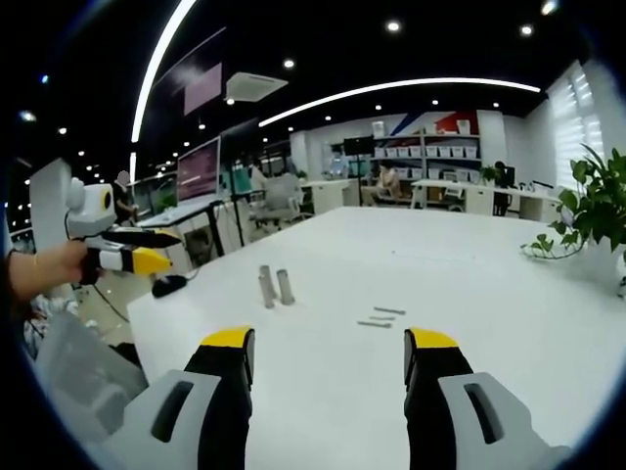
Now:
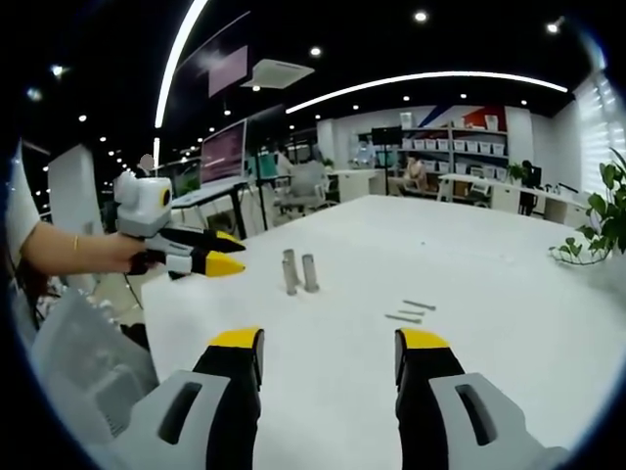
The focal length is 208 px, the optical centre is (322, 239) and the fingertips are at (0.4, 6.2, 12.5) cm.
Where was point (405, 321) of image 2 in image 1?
[376, 326]
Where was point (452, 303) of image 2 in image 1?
[422, 306]
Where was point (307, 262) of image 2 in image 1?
[282, 277]
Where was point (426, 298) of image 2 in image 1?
[397, 303]
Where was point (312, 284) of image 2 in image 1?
[288, 297]
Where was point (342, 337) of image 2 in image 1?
[319, 345]
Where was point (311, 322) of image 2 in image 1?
[289, 333]
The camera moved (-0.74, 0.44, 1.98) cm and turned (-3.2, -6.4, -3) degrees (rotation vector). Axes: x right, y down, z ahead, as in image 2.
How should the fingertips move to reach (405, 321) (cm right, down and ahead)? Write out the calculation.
In image 1: (376, 326)
Lens distortion: too large to triangulate
Estimated depth ≈ 25.6 cm
Right of the camera ≈ 11.5 cm
Down from the camera ≈ 11.3 cm
Offset = (right, down, depth) - fingertips = (11.5, 11.3, 25.6) - (0.4, 6.2, 12.5) = (11.1, 5.1, 13.1) cm
Between the fingers? no
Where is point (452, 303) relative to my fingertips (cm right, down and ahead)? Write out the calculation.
In image 1: (422, 306)
Lens distortion: too large to triangulate
Estimated depth ≈ 27.0 cm
Right of the camera ≈ 20.5 cm
Down from the camera ≈ 10.0 cm
Offset = (right, down, depth) - fingertips = (20.5, 10.0, 27.0) - (0.4, 6.2, 12.5) = (20.1, 3.8, 14.5) cm
Between the fingers? no
